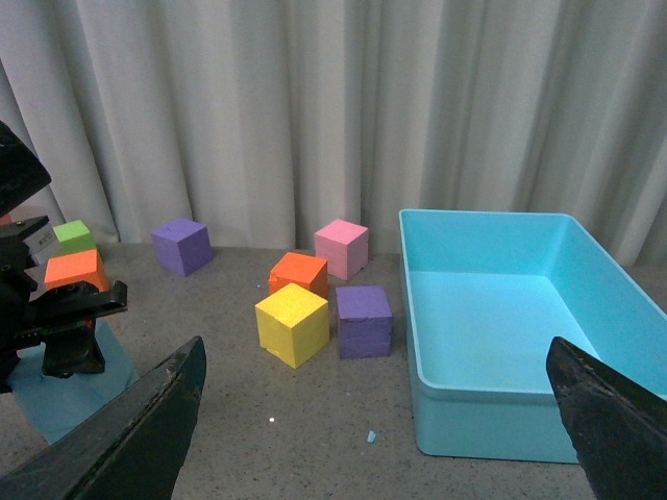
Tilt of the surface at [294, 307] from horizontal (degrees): 1
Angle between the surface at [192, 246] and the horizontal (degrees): 85
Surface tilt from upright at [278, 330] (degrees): 0
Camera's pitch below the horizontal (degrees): 30
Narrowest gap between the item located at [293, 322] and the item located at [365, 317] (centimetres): 1
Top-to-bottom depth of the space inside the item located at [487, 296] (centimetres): 10
